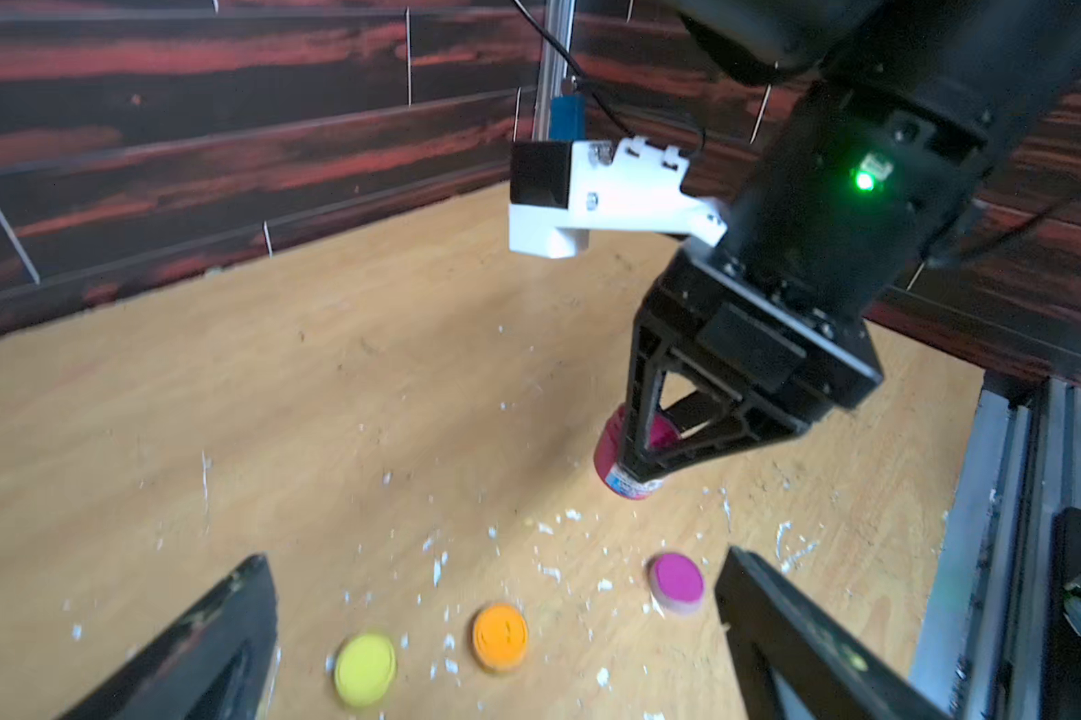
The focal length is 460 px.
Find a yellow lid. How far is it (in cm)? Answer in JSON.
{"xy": [365, 668], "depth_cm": 25.1}
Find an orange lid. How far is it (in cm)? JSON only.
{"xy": [499, 637], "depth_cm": 26.7}
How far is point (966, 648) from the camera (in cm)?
28.9
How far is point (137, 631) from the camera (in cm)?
26.6
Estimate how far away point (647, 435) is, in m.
0.200
